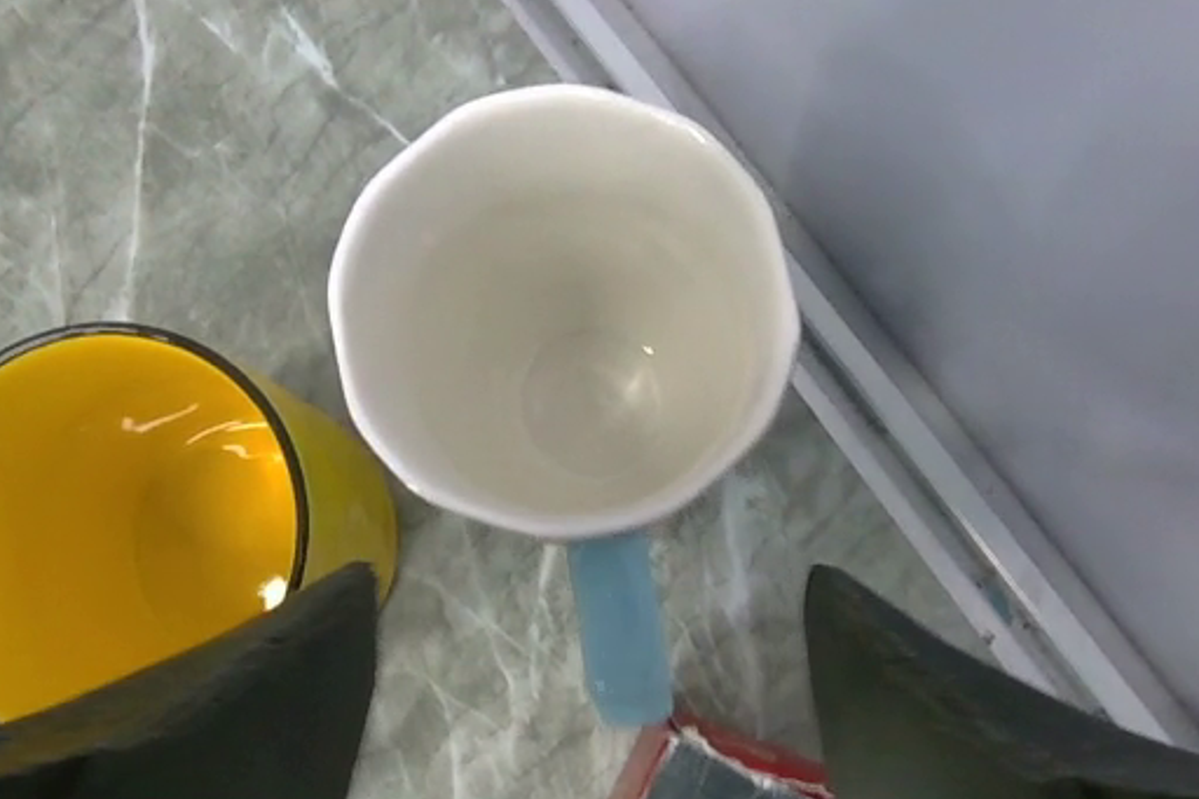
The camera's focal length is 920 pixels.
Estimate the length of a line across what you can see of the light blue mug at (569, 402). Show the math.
Actual size ≈ 7.5 cm
Endpoints: (448, 507), (773, 228)
Size in pixels = sqrt((773 - 448)^2 + (507 - 228)^2) = 428 px
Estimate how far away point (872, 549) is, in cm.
26.8
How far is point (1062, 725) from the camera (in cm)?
8.2
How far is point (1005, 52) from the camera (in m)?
0.184
